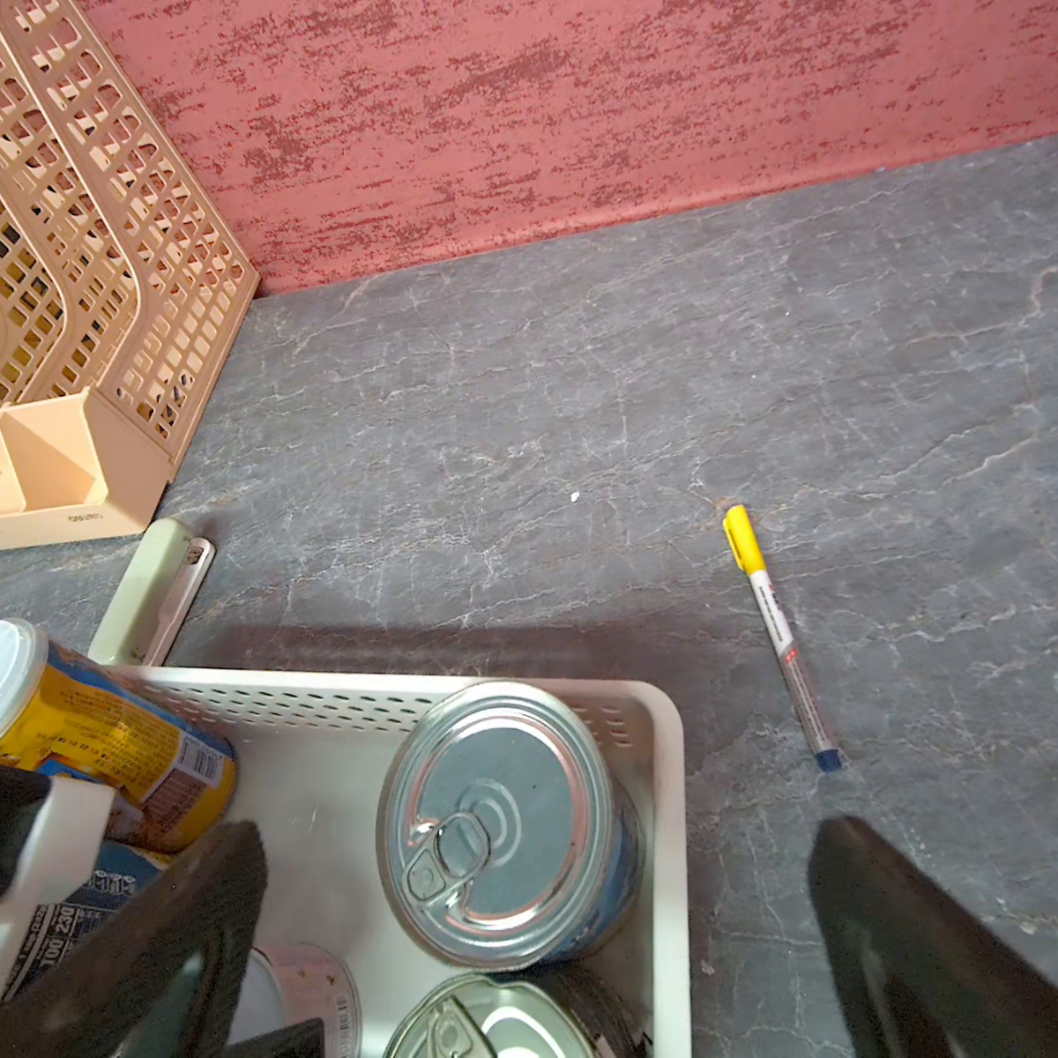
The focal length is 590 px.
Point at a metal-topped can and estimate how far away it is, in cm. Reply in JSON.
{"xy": [511, 850], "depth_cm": 20.1}
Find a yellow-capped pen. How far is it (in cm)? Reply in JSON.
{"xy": [741, 534], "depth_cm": 34.7}
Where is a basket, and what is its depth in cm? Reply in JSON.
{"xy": [335, 758], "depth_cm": 34.7}
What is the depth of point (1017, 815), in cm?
25.8
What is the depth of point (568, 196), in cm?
56.4
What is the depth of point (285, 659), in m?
0.394
